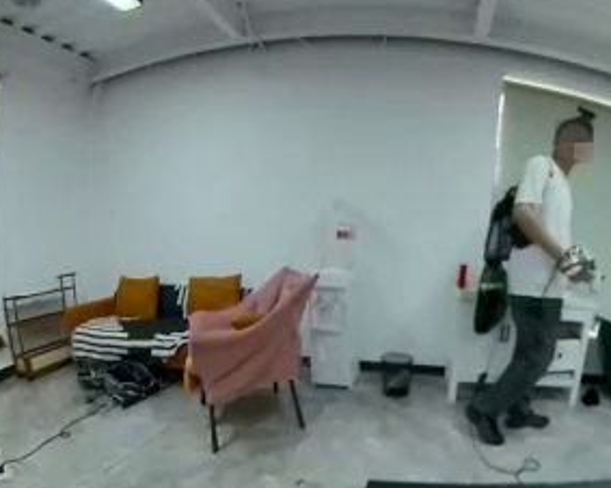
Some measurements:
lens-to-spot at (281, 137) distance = 8.8 ft
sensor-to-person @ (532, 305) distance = 4.0 ft
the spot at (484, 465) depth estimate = 3.6 ft
